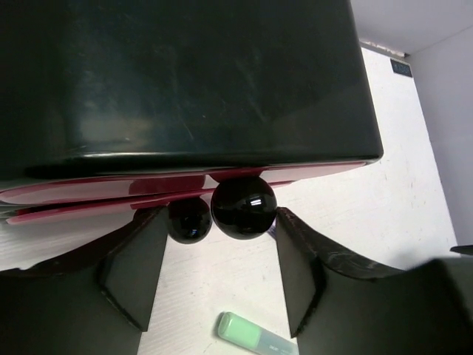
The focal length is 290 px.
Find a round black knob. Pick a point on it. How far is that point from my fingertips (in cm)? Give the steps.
Where the fingertips would meet: pixel (220, 213), depth ~ 14.9 cm
Round black knob: pixel (244, 205), depth ~ 13.1 cm
Forward = object depth - fingertip depth = 13.1 - 14.9 = -1.8 cm
Right of the fingertips ~ 1.1 cm
Down from the fingertips ~ -0.5 cm
Distance = sqrt(forward**2 + right**2 + down**2) = sqrt((-1.8)**2 + 1.1**2 + (-0.5)**2) = 2.2 cm
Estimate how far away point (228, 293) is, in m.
0.30
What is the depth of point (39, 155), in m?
0.07
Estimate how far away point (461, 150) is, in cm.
68.7
